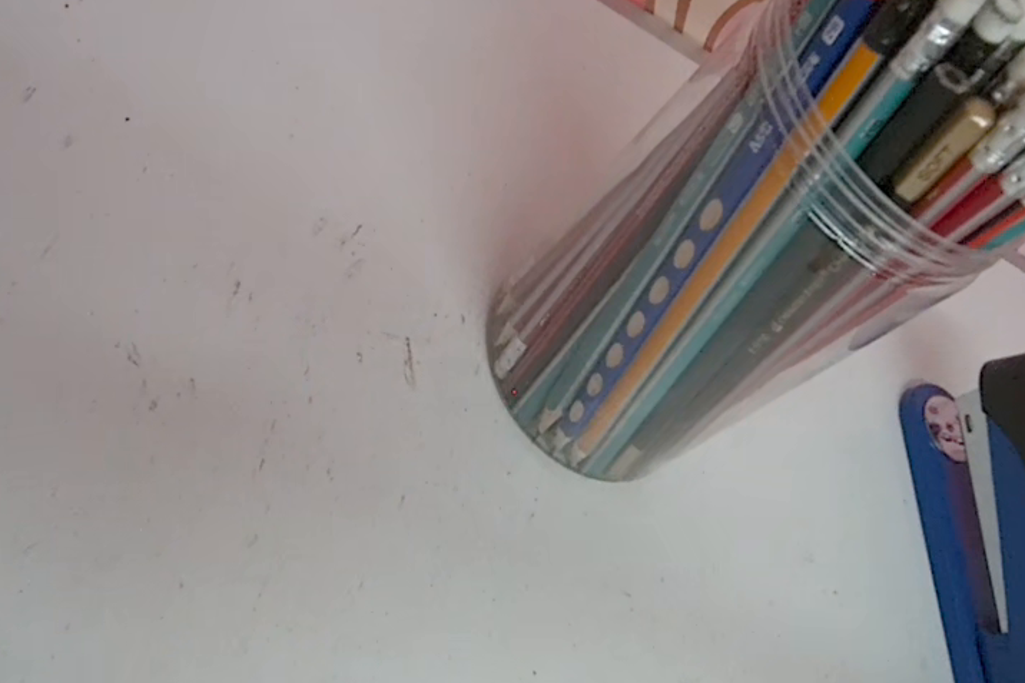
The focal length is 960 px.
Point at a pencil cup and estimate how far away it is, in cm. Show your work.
Position in the image: (743, 264)
Edge pixels: (640, 141), (784, 388)
Apparent size = sqrt((784 - 640)^2 + (388 - 141)^2) = 286 px
Actual size ≈ 7.6 cm
Depth = focal length * actual size / apparent size = 960 * 7.6 / 286 = 25.5 cm
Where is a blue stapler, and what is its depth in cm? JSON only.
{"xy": [1001, 484], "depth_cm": 37.2}
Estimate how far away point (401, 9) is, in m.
0.373
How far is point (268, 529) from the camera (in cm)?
26.8
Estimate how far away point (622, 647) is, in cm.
30.5
